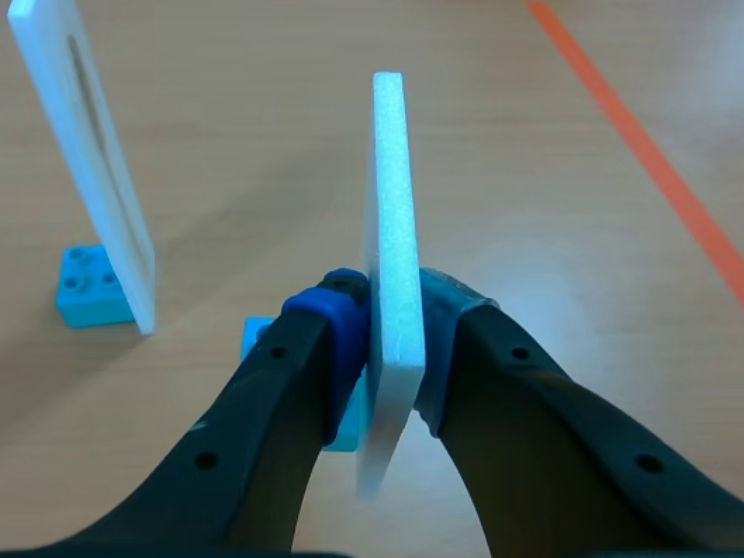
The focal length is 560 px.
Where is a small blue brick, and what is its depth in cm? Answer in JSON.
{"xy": [92, 300], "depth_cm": 22.6}
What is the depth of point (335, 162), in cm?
32.0
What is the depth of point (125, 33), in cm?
38.8
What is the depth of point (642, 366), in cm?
25.1
